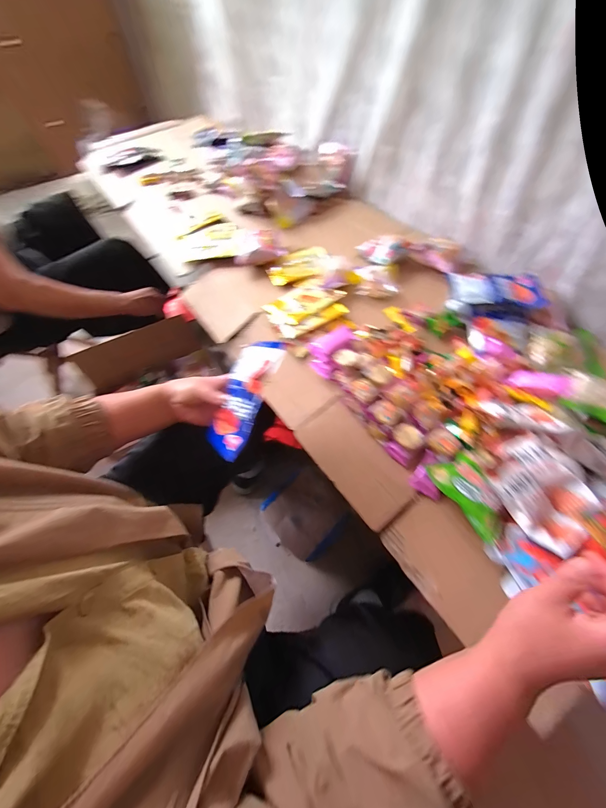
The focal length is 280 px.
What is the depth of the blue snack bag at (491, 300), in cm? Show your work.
Endpoints: (449, 297), (548, 301)
Actual size: about 21.5 cm
Apparent size = sqrt((548 - 449)^2 + (301 - 297)^2) = 99 px
Distance from the camera = focal length * actual size / apparent size = 280 * 21.5 / 99 = 60.8 cm
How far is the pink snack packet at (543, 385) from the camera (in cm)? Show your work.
Endpoints: (504, 380), (571, 388)
Actual size: about 12.3 cm
Apparent size = sqrt((571 - 504)^2 + (388 - 380)^2) = 67 px
Distance from the camera = focal length * actual size / apparent size = 280 * 12.3 / 67 = 51.4 cm
